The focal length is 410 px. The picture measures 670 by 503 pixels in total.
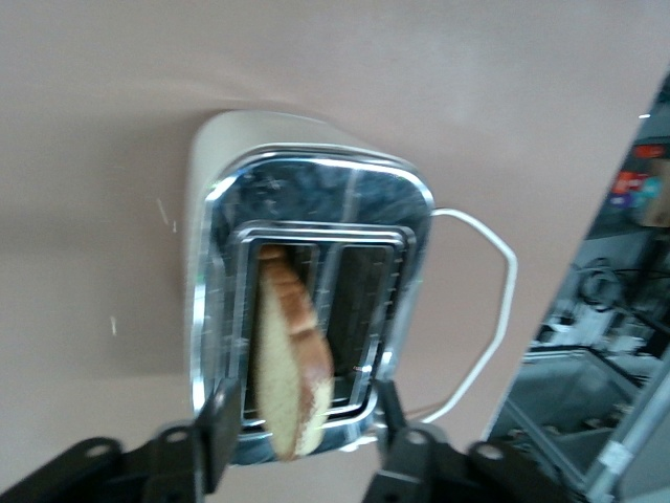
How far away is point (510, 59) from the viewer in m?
0.44

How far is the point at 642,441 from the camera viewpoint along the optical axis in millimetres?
1057

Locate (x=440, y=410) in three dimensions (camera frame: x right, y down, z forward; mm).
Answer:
(169, 259, 665)

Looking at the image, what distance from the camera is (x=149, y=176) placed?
1.189 feet

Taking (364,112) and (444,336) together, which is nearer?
(364,112)

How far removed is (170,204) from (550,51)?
0.45 metres

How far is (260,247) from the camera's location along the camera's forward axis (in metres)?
0.24

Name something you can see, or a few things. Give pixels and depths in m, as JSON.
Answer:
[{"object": "bread", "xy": [288, 368], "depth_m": 0.216}]

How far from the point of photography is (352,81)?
39.2 centimetres

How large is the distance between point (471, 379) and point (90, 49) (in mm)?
650

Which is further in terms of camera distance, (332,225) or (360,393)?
(360,393)

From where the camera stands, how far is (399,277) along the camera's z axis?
0.924 feet

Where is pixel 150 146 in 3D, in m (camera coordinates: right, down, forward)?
(-0.164, -0.094, 0.352)

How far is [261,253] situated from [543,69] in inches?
16.32

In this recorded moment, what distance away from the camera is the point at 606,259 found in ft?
5.51

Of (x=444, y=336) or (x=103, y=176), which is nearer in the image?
(x=103, y=176)

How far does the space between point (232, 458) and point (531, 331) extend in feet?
1.76

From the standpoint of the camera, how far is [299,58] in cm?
36.6
